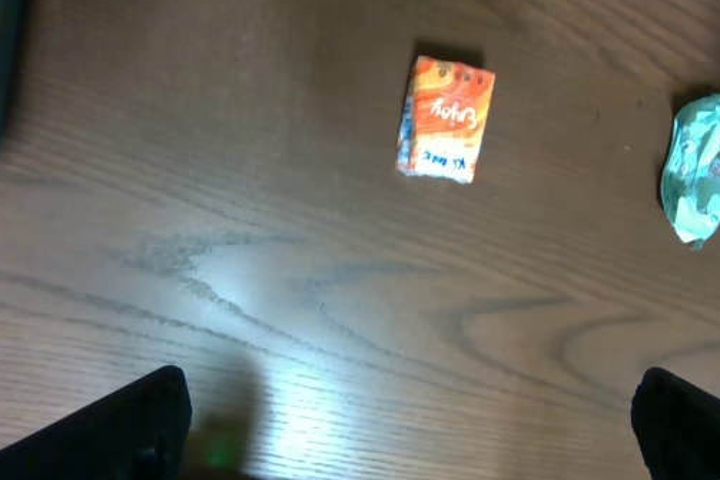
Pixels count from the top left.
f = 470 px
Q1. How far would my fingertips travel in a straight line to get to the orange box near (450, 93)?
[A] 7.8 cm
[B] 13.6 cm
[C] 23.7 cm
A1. [C]

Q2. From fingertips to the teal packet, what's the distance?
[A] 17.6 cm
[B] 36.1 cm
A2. [B]

